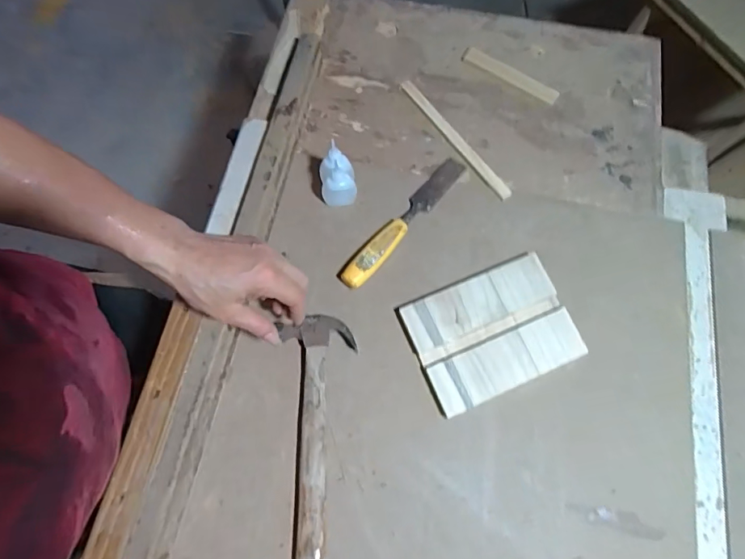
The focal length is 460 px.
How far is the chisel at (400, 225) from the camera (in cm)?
61.5
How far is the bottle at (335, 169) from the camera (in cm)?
59.9
